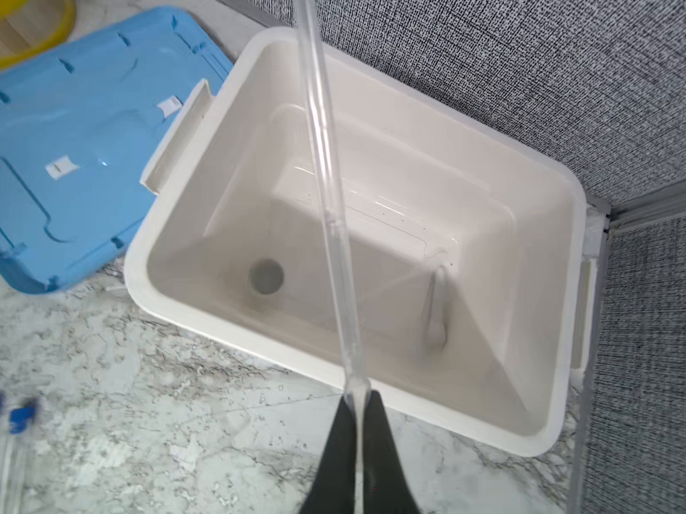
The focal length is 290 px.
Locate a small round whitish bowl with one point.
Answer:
(266,275)

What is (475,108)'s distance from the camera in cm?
45.8

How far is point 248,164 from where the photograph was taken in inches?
10.96

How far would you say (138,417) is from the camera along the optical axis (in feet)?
1.040

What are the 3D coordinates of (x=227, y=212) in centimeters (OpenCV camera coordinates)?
(-10.7, -3.9, 27.0)

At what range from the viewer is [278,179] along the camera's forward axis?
38.6 centimetres

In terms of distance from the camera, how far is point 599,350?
1.561 feet

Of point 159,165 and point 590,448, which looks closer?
point 159,165

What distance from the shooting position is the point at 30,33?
1.129 feet

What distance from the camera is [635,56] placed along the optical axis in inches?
12.64

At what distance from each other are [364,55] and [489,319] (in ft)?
1.381

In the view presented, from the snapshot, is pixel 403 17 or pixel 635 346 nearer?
pixel 403 17

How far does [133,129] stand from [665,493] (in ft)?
2.550

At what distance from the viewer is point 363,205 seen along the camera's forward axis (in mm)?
404

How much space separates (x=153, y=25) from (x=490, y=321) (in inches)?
22.13

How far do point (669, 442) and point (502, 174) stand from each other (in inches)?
15.66

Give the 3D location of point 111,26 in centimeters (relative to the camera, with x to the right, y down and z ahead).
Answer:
(-30.0, -28.1, 37.4)

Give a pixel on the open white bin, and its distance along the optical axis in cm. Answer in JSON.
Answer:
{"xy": [186, 320], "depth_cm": 18.3}

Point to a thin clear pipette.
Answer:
(326, 196)
